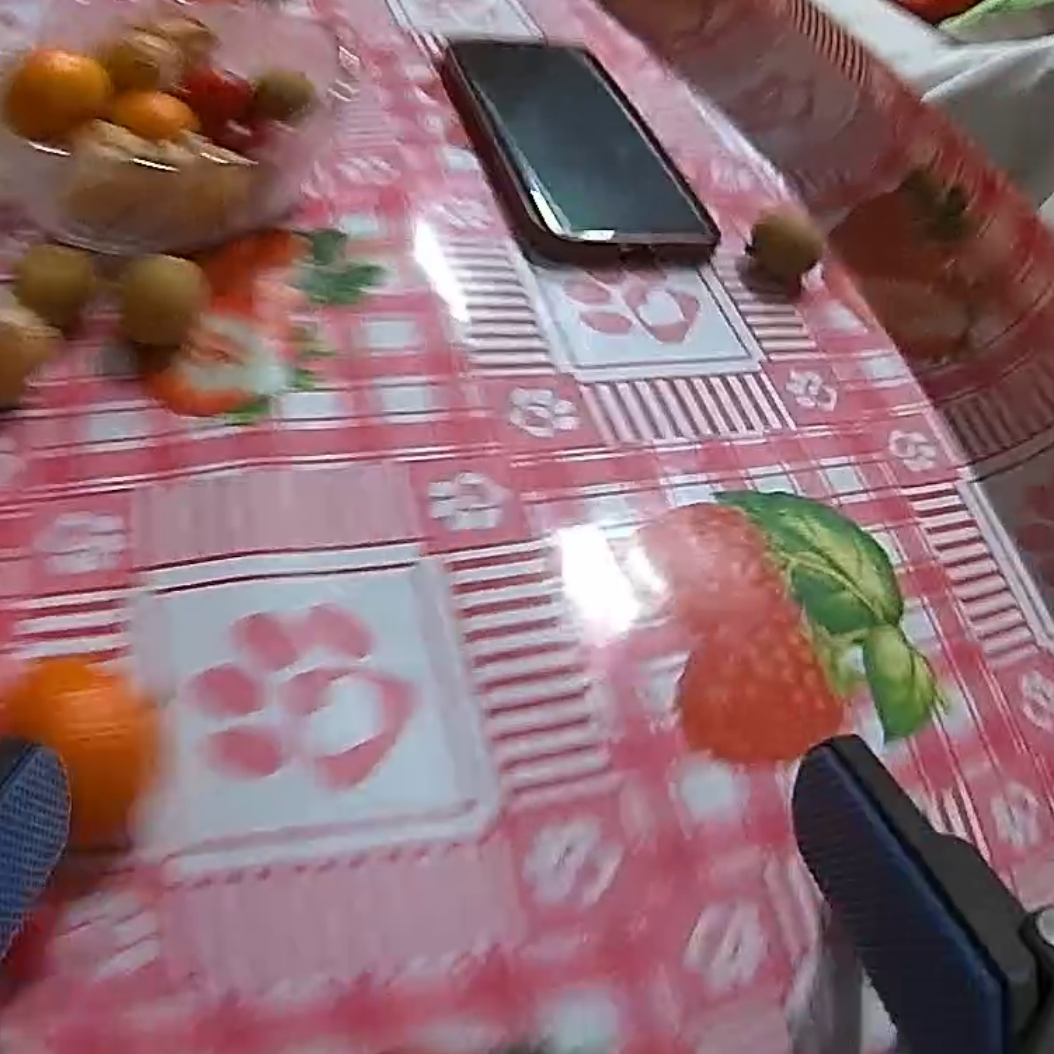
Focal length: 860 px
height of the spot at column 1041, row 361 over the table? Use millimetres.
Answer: about 31 millimetres
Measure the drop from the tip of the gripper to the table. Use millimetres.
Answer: about 50 millimetres
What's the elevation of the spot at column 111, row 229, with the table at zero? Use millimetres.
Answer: about 18 millimetres
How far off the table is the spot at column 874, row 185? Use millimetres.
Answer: about 23 millimetres
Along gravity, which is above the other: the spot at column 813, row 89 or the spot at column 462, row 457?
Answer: the spot at column 813, row 89
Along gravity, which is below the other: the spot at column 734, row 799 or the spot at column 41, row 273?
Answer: the spot at column 734, row 799
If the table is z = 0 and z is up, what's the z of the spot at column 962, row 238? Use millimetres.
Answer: about 36 millimetres
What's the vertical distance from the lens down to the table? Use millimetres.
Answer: about 175 millimetres
